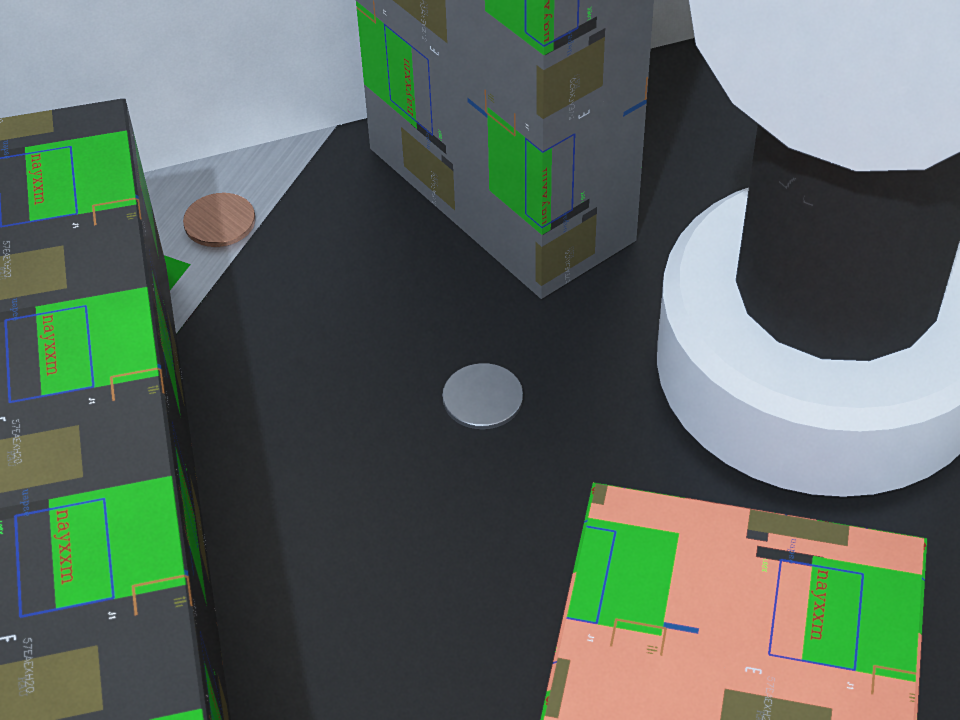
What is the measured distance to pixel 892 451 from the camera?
0.401 m

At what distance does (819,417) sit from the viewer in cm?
39.4

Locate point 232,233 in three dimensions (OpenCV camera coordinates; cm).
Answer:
(-7.3, -3.8, 48.1)

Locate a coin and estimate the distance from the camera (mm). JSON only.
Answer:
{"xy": [219, 219], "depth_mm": 485}

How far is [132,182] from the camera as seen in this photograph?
405 mm

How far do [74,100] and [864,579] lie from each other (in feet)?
0.865

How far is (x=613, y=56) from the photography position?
0.416m

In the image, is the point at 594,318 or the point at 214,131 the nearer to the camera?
the point at 594,318

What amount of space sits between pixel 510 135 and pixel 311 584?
0.421 ft

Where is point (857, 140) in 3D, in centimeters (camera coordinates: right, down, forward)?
(7.8, -4.5, 33.4)

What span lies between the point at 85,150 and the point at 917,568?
228 mm

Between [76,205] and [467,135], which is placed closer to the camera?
[76,205]

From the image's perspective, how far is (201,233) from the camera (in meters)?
0.482

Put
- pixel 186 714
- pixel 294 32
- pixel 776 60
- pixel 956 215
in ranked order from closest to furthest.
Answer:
1. pixel 186 714
2. pixel 776 60
3. pixel 956 215
4. pixel 294 32

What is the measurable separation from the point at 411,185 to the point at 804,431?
159 millimetres

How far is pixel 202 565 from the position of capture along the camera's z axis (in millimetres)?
382

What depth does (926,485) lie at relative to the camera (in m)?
0.420

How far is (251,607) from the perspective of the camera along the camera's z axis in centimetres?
40.1
